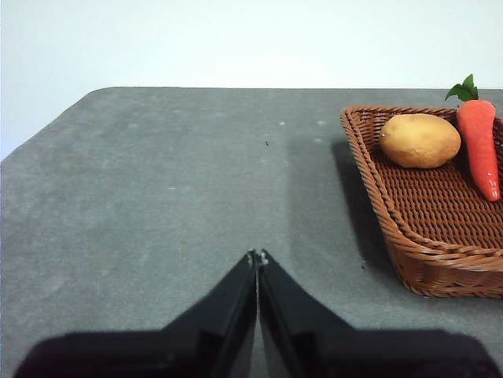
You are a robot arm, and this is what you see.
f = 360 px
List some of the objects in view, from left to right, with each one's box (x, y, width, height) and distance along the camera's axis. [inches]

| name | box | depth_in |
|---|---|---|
| brown wicker basket | [341, 106, 162, 192] | 12.4 |
| yellow potato | [380, 114, 81, 55] | 15.1 |
| red carrot | [446, 75, 54, 127] | 16.2 |

